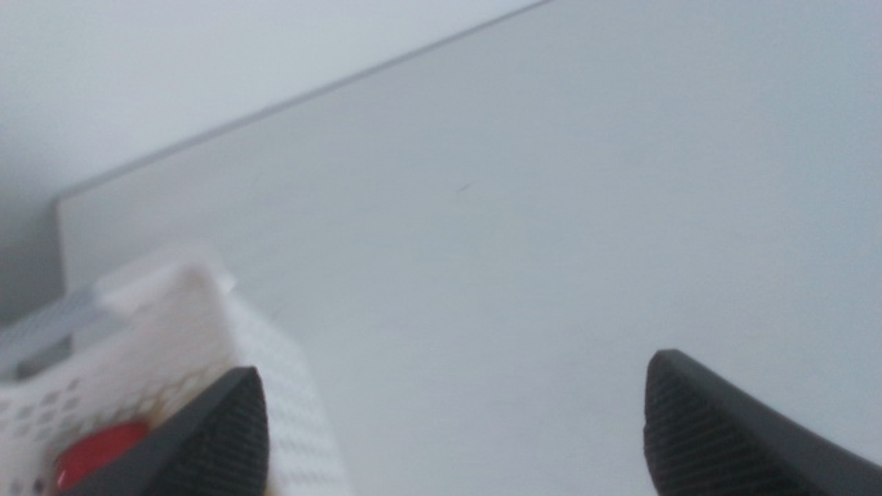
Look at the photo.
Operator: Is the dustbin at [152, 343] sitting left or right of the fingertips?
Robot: left
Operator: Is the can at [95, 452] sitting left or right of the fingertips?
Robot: left
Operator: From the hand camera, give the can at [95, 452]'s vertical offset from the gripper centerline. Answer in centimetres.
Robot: 16.7 centimetres down
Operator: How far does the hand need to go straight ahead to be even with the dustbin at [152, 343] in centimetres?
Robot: 18.1 centimetres
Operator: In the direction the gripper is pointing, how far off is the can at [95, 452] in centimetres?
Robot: 19.5 centimetres
